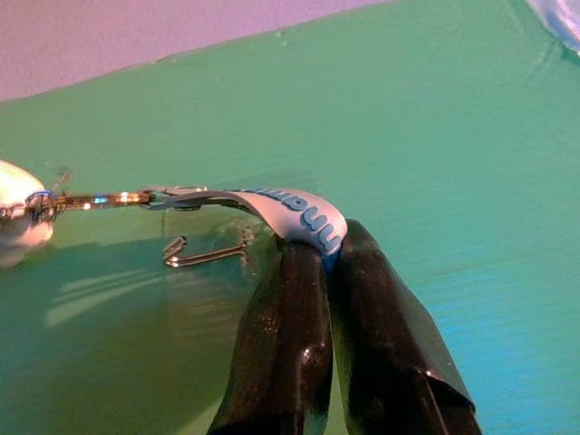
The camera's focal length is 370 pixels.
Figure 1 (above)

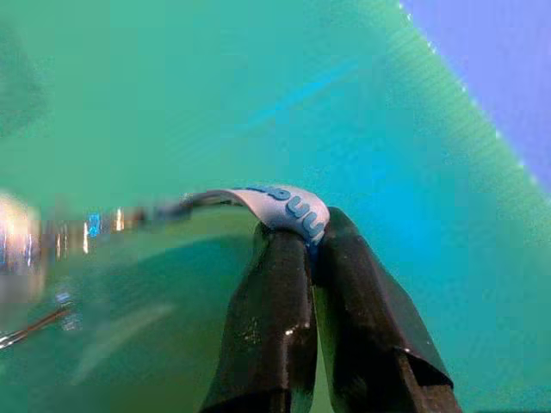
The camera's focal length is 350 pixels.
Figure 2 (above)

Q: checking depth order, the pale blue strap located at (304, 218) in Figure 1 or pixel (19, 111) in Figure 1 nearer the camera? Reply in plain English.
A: Of pixel (19, 111) in Figure 1 and the pale blue strap located at (304, 218) in Figure 1, the one nearer the lens is the pale blue strap located at (304, 218) in Figure 1.
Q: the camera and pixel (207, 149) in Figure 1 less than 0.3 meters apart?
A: Yes.
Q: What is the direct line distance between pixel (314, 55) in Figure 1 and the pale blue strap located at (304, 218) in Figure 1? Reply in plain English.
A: The 3D distance between pixel (314, 55) in Figure 1 and the pale blue strap located at (304, 218) in Figure 1 comes to 0.099 meters.
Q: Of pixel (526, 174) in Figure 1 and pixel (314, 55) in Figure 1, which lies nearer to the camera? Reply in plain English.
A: Looking at pixel (526, 174) in Figure 1 and pixel (314, 55) in Figure 1, what sits nearer the lens is pixel (526, 174) in Figure 1.
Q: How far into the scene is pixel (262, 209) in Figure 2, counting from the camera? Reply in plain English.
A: Measured from the camera, pixel (262, 209) in Figure 2 is 0.086 meters away.
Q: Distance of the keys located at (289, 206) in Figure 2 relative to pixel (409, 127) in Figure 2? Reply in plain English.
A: As the crow flies, pixel (409, 127) in Figure 2 to the keys located at (289, 206) in Figure 2 is 0.058 meters.
